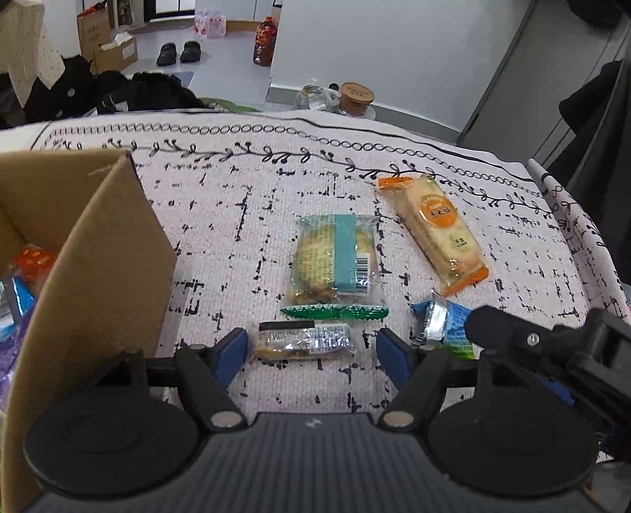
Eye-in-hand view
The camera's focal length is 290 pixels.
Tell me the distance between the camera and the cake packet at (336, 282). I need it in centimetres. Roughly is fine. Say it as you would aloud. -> Sixteen centimetres.
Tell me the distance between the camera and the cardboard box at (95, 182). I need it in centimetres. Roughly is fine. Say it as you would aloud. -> Ten centimetres.
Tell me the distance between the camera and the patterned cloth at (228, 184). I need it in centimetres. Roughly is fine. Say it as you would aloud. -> Twenty-one centimetres.
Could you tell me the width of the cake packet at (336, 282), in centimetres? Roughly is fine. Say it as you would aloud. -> Five centimetres.
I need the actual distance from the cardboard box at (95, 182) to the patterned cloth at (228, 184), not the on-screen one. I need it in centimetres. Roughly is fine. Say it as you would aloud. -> Twelve centimetres.
